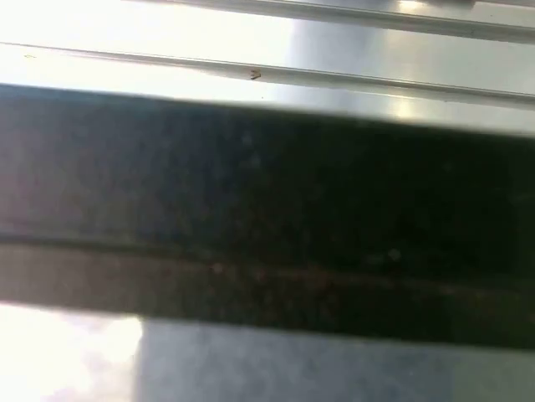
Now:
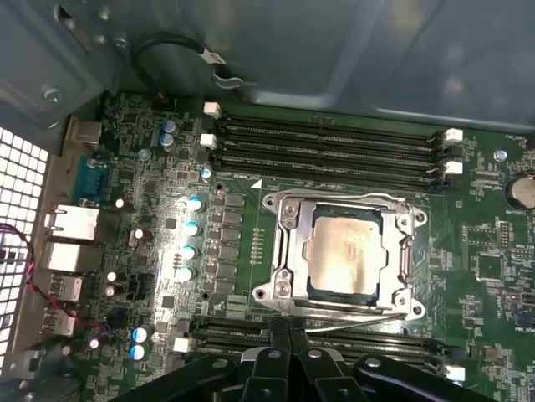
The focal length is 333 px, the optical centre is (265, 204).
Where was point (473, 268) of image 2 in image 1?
out of view
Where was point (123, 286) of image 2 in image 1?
out of view
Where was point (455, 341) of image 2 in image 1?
out of view
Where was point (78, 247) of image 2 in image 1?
out of view
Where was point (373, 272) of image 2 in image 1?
out of view
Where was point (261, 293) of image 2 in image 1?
out of view
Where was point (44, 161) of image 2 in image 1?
out of view
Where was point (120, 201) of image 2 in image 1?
out of view
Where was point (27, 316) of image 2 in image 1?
out of view
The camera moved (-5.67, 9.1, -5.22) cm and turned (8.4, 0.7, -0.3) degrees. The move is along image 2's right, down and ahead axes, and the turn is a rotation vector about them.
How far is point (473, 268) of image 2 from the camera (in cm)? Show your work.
In image 1: out of view, so can't triangulate
Estimated depth ≈ 20.2 cm
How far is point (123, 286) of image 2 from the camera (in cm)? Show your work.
In image 1: out of view, so can't triangulate
Estimated depth ≈ 19.2 cm
